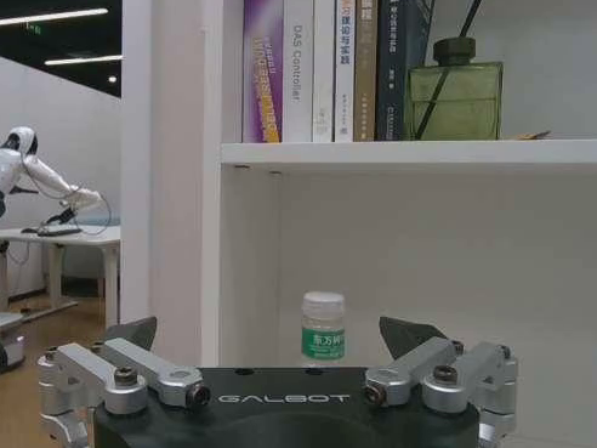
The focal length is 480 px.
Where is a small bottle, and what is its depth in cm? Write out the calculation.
Location: (322, 307)
Endpoints: (302, 329), (344, 329)
Size in the image = 344 - 302 = 42 px
Physical size ≈ 3.8 cm
Depth = focal length × physical size / size in the image = 480 × 3.8 / 42 = 43.4 cm
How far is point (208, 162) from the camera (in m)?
0.440
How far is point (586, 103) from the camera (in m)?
0.546
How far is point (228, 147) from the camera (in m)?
0.434
